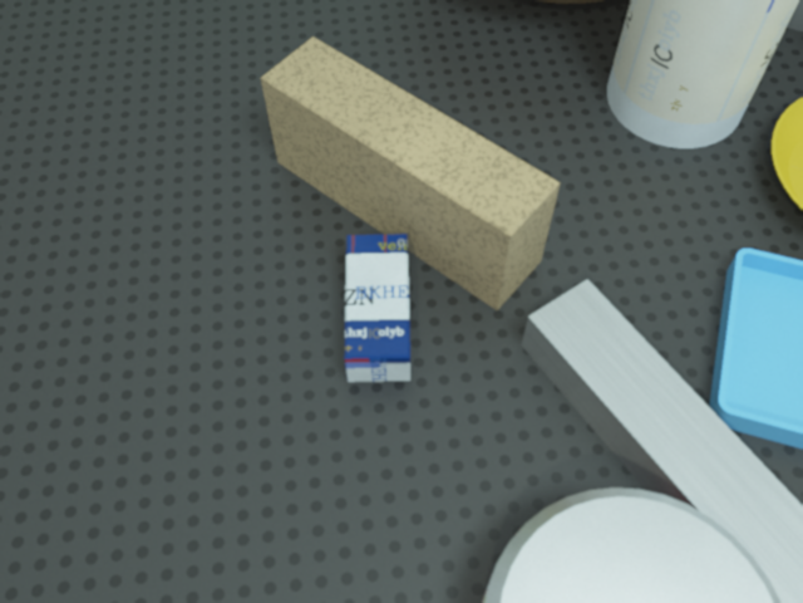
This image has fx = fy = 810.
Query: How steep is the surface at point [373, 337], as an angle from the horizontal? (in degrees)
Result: 0
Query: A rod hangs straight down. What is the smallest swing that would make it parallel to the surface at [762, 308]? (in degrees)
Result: 90
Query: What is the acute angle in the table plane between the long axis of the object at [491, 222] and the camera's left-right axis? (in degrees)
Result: 40
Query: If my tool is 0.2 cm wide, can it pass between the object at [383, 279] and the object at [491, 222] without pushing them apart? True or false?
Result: True.
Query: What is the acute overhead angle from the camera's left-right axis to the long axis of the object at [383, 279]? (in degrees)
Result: 89
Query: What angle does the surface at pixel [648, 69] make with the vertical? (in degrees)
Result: 0
